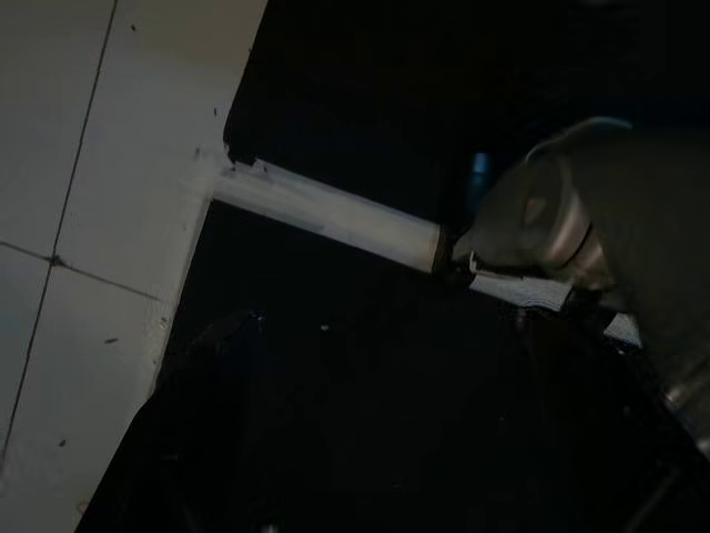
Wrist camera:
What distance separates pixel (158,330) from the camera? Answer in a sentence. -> The camera is separated from pixel (158,330) by 67.4 centimeters.
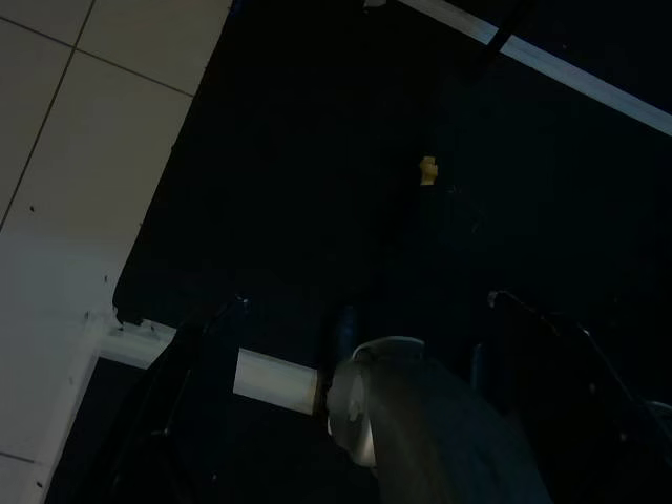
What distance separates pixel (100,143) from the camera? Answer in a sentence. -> The camera is separated from pixel (100,143) by 63.4 centimeters.
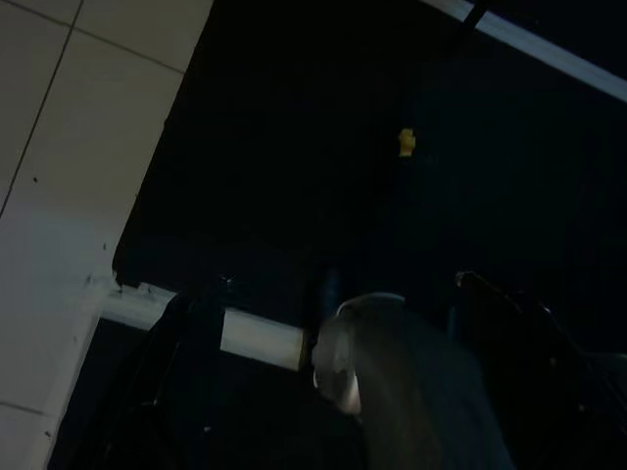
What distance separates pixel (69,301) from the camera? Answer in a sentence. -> The camera is separated from pixel (69,301) by 62.3 centimeters.
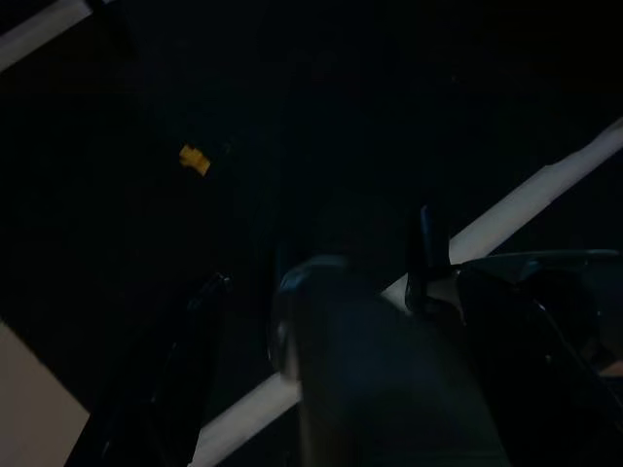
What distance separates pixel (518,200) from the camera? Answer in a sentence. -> The camera is separated from pixel (518,200) by 68.3 centimeters.
